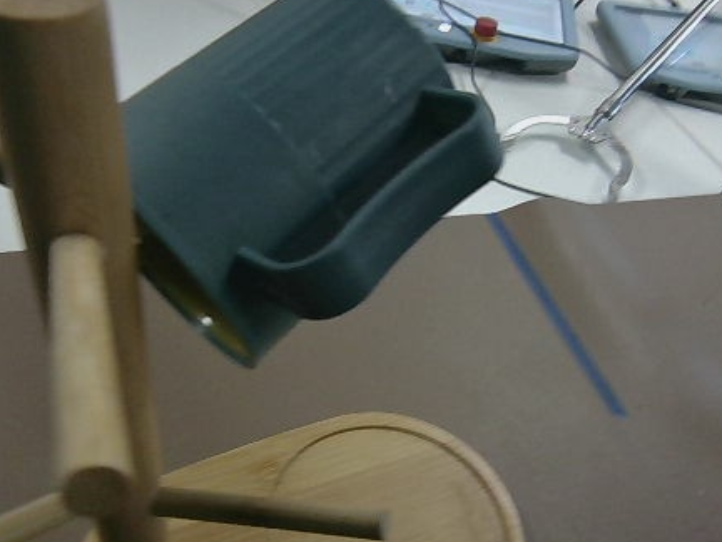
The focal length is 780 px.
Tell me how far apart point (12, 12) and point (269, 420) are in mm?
317

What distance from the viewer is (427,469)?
413 millimetres

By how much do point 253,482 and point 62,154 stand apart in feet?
0.87

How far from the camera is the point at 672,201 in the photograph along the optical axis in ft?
2.11

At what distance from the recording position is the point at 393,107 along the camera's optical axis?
8.68 inches

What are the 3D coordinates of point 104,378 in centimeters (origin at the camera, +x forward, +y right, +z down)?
(14.2, -4.7, 2.0)

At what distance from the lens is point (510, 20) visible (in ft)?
3.40

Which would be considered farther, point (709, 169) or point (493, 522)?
point (709, 169)

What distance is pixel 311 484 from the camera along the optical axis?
398 mm

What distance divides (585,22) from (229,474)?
0.97 metres

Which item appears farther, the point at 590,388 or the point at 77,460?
the point at 590,388

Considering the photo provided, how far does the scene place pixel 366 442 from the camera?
0.42m

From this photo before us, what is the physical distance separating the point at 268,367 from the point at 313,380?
2.8 cm

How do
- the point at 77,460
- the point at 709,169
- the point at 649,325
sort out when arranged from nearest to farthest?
the point at 77,460 → the point at 649,325 → the point at 709,169

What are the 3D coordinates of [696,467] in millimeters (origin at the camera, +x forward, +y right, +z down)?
(448, 194, 114)

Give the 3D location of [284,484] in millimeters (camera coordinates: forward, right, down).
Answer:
(397, -39, 109)

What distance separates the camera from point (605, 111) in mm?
894

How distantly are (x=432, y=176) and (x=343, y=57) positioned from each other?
0.05 meters

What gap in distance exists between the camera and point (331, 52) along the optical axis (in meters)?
0.22

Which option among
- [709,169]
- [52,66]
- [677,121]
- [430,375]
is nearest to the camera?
[52,66]

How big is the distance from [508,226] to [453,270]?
72 millimetres

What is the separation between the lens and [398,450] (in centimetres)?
42.0

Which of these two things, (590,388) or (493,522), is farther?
(590,388)
